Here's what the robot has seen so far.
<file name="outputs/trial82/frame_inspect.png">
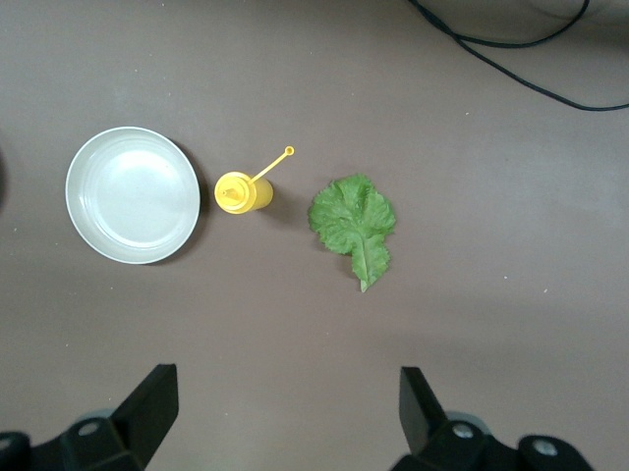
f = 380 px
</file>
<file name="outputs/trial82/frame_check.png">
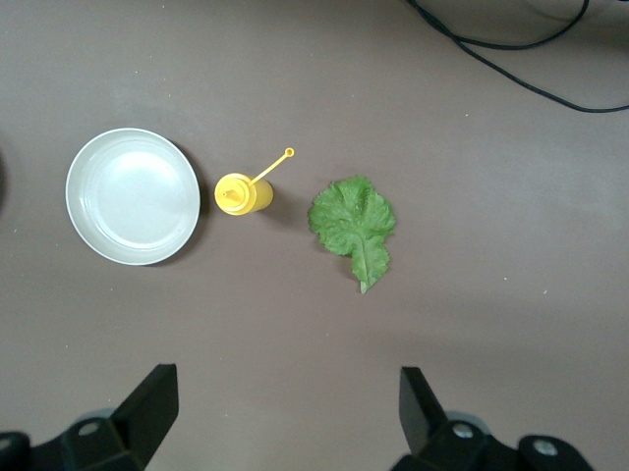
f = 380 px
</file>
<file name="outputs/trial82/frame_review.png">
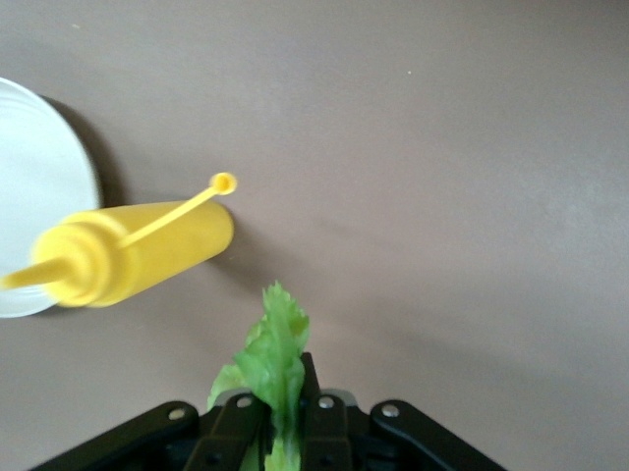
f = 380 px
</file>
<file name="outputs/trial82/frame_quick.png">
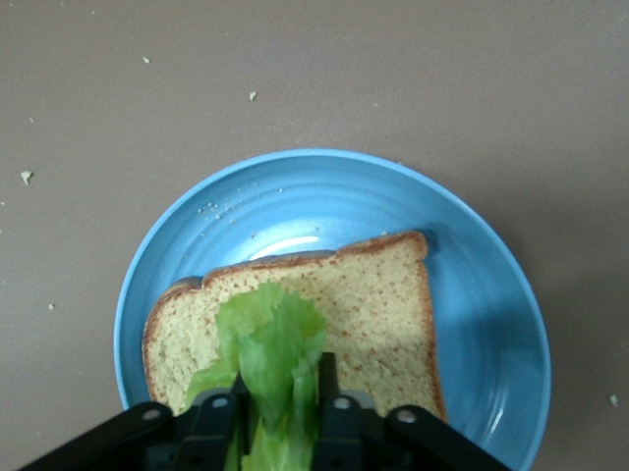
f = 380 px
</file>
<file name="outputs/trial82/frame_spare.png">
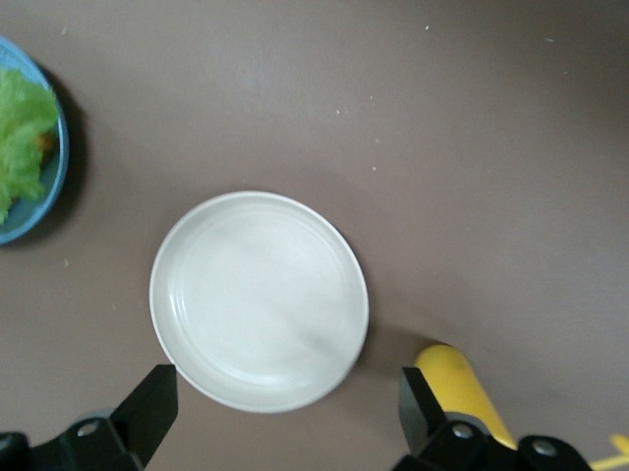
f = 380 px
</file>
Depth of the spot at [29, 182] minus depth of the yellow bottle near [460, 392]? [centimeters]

Something like 9.1 cm.

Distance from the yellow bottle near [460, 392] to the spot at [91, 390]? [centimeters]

It comes to 36.2 cm.

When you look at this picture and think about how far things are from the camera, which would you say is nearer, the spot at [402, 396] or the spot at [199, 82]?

Should be the spot at [402, 396].

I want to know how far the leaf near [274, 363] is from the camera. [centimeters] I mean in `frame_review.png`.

The camera is 12.7 cm from the leaf near [274, 363].

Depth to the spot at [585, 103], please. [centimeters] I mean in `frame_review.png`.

Somewhere near 26.2 cm.

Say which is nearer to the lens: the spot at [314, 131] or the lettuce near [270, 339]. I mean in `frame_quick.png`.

The lettuce near [270, 339], by the look of it.

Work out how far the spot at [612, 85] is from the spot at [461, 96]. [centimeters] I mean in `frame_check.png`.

21.2 cm

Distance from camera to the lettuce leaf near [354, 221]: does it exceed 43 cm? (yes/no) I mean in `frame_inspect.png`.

yes

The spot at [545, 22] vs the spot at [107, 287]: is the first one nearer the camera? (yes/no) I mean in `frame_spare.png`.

yes

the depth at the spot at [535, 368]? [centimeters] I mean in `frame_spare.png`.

Approximately 33.0 cm.

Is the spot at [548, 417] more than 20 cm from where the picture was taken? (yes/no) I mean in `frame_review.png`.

yes

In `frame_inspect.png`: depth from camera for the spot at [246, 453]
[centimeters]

Estimated at 61.6 cm.

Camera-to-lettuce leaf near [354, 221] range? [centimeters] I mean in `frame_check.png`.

About 54.7 cm from the camera.

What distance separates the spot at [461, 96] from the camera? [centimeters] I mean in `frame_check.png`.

That's 54.2 cm.

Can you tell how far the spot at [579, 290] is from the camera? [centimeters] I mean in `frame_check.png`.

It's roughly 56.6 cm from the lens.

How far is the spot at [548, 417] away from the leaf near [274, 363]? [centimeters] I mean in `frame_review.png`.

Straight line: 27.7 cm.

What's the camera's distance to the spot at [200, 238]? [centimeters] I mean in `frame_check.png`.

Its depth is about 57.7 cm.

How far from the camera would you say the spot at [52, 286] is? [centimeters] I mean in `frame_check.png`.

Close to 59.4 cm.

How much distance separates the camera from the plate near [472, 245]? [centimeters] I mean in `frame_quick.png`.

Approximately 16.6 cm.

